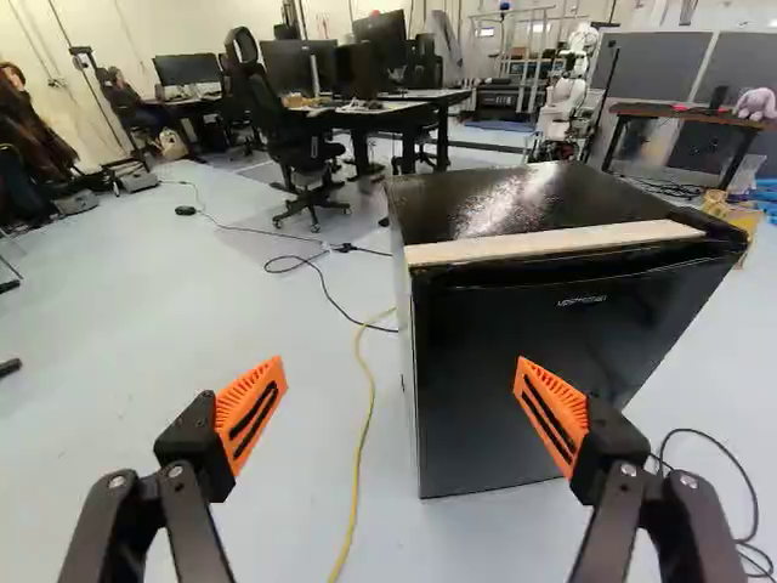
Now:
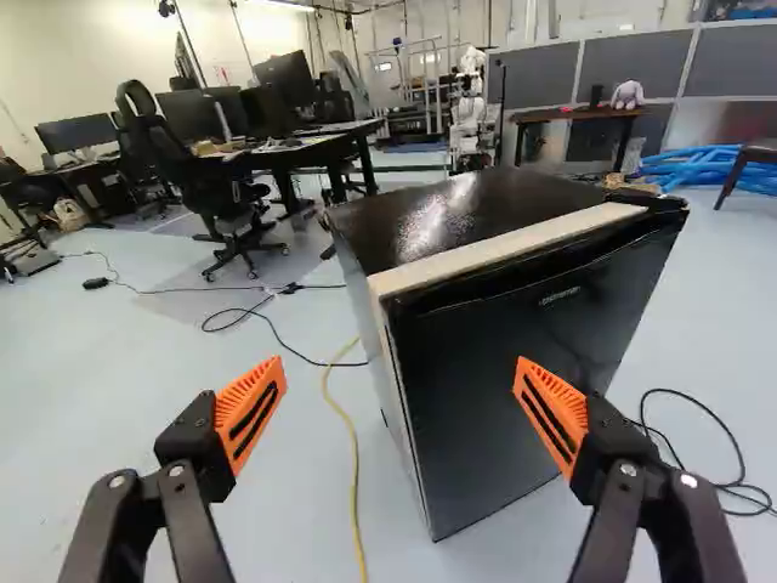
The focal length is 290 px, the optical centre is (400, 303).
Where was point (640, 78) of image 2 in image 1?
[775, 87]
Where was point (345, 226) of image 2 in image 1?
[398, 198]
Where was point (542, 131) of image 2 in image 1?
[645, 128]
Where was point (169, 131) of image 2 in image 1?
[266, 80]
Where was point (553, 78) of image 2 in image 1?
[673, 69]
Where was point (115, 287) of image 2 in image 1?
[200, 217]
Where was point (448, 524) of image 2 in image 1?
[436, 487]
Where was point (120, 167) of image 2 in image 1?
[220, 107]
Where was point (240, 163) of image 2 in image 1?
[323, 119]
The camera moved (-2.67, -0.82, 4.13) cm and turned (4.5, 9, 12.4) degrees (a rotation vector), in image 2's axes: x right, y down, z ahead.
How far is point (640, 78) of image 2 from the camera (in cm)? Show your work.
In image 1: (775, 87)
Lens distortion: too large to triangulate
Depth by eye ~ 249.1 cm
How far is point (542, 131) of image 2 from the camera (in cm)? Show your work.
In image 1: (645, 128)
Lens distortion: small
With the camera's turn undone = (645, 128) rotated by (-4.5, -9, -12.4) degrees = (534, 136)
Disparity in x = 534 - 542 = -8 px, too small to triangulate
Depth by eye ~ 306.7 cm
